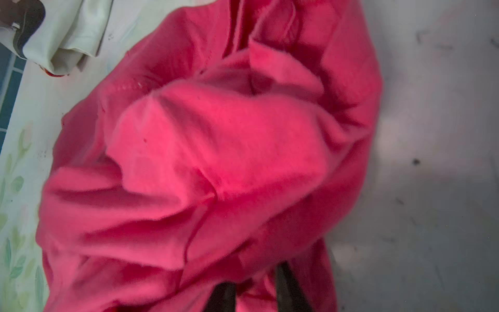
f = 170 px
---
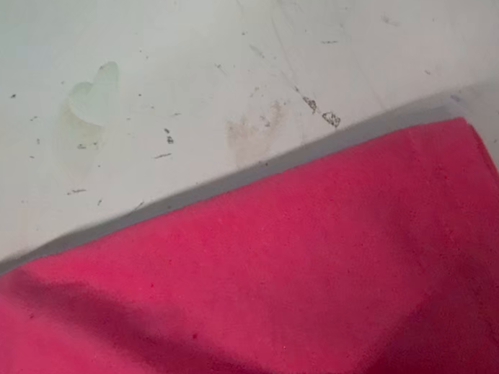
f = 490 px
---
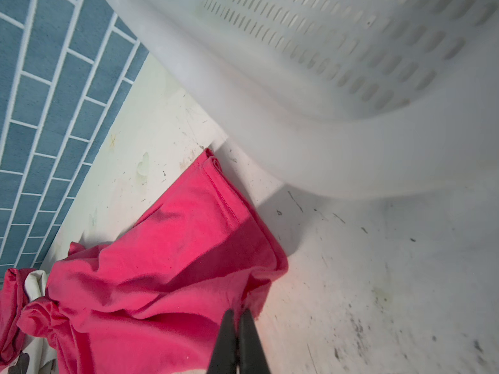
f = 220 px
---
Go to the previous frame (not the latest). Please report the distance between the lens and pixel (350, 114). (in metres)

Approximately 0.191 m.

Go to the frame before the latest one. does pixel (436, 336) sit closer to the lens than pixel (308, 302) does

yes

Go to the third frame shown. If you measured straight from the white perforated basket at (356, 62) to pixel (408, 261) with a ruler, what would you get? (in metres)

Looks like 0.118 m.

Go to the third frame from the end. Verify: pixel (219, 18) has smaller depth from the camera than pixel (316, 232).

no

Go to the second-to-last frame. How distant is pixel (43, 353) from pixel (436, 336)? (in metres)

Close to 0.157 m.

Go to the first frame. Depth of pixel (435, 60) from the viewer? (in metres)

I'd say 0.088 m.

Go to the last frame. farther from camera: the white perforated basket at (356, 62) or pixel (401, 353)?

Looks like the white perforated basket at (356, 62).

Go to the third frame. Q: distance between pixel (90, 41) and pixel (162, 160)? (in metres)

Around 0.224 m, point to point.

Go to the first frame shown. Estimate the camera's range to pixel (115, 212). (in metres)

About 0.090 m from the camera.

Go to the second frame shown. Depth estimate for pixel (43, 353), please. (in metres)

It's about 0.217 m away.

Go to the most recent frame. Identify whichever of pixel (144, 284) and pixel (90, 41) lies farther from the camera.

Pixel (90, 41) is the farther one.

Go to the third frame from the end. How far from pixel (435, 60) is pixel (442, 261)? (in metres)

Roughly 0.091 m.

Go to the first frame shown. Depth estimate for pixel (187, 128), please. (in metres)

0.074 m or so.

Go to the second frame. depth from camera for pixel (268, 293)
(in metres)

Looks like 0.176 m.

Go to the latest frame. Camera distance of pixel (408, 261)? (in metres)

Roughly 0.120 m from the viewpoint.

